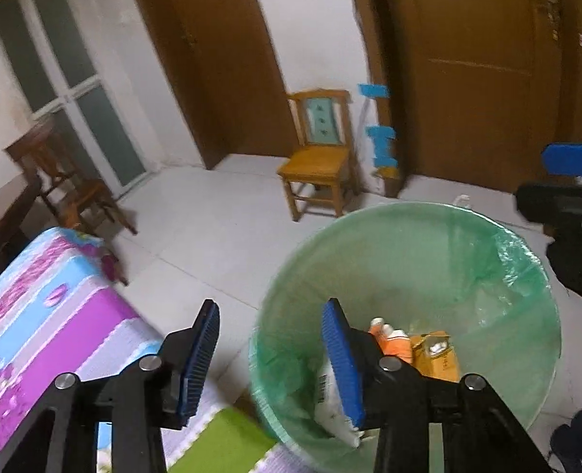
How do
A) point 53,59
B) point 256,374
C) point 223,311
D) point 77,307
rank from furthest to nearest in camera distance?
point 53,59, point 223,311, point 77,307, point 256,374

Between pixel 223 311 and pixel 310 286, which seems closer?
pixel 310 286

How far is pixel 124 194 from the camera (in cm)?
208.0

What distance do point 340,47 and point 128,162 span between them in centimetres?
186.5

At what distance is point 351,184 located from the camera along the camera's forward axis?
52.39 inches

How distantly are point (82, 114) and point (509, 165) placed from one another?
8.605ft

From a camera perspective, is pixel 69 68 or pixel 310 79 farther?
pixel 69 68

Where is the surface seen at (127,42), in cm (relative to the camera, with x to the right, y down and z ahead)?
(-109.8, -133.0, 147.0)

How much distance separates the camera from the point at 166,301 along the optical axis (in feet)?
3.806

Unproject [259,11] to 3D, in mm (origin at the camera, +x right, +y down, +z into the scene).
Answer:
(-113, -933, 964)

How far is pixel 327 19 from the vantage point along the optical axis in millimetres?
866

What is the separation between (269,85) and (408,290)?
146.7 centimetres

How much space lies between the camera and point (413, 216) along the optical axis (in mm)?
255

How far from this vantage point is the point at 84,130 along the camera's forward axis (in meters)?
1.681

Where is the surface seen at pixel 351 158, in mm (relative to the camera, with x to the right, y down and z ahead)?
(262, -333, 1225)

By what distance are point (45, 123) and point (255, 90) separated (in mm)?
1341

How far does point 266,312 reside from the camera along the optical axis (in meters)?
0.209

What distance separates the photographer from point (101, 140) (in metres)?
1.811

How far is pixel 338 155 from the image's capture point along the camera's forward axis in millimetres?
1153

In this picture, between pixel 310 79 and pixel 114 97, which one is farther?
pixel 114 97

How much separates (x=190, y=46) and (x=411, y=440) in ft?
6.615

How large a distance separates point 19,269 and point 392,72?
4.136ft

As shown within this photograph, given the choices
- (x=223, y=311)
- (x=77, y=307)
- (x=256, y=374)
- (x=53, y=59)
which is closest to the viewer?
(x=256, y=374)
